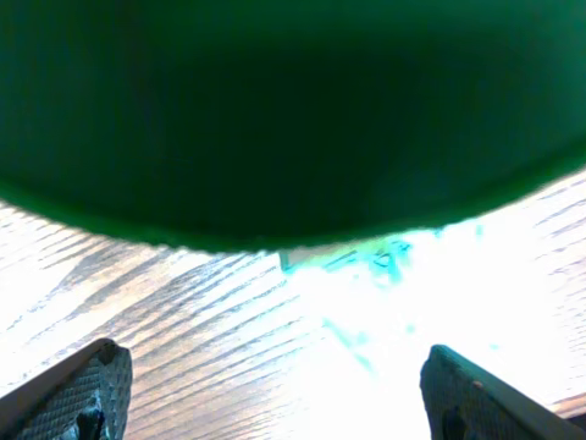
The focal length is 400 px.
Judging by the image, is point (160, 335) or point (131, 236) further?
point (160, 335)

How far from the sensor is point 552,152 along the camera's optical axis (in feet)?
0.406

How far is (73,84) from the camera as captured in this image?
3.82 inches

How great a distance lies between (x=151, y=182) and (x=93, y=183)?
0.055 ft

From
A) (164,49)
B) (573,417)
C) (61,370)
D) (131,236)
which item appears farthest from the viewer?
(573,417)

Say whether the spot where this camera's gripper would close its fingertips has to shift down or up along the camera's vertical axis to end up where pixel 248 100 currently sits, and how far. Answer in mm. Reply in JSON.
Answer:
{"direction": "up", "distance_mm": 65}

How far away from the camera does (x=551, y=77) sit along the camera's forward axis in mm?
110

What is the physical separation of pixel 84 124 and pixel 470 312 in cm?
15.2

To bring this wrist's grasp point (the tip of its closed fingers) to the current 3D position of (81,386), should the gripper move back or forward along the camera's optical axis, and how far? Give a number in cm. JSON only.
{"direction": "back", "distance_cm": 2.1}

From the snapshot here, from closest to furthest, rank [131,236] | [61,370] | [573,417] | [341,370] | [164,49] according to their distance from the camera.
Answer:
1. [61,370]
2. [164,49]
3. [131,236]
4. [341,370]
5. [573,417]

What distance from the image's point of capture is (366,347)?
6.56 inches

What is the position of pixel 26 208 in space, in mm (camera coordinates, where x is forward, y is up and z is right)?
(115, 4, -80)

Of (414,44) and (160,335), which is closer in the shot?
(414,44)

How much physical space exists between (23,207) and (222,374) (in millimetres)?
101

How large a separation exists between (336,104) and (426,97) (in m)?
0.025

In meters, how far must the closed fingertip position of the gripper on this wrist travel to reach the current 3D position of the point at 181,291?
0.056

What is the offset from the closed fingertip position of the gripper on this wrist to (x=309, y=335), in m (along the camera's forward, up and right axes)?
(0.064, -0.012, 0.012)

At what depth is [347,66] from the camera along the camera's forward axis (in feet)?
0.337

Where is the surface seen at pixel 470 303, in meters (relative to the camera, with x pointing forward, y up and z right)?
(0.158, -0.033, 0.069)

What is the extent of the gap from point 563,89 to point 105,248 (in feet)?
0.471

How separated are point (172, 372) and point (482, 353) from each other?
13.4 centimetres

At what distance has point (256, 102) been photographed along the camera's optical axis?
10.5cm

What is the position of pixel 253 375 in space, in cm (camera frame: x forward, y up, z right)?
(16.9, -6.7, -1.7)

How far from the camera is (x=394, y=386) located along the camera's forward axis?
0.605ft

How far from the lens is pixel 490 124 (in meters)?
0.116

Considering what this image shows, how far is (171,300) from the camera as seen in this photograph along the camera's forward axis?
140 mm
